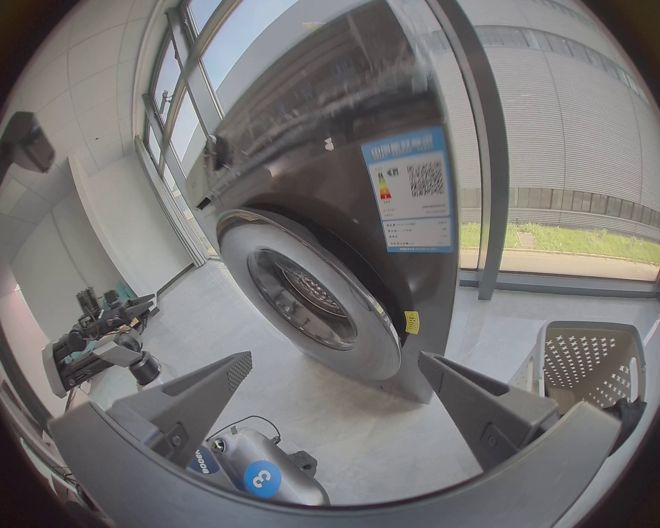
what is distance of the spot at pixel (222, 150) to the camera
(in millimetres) 213 millimetres
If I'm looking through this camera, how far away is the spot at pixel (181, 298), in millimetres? 2106 millimetres
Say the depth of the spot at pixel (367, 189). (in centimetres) 15.5 centimetres
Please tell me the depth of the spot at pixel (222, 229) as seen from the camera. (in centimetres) 31.1 centimetres
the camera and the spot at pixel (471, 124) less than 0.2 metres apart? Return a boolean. False
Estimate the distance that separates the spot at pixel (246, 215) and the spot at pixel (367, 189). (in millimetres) 164 millimetres
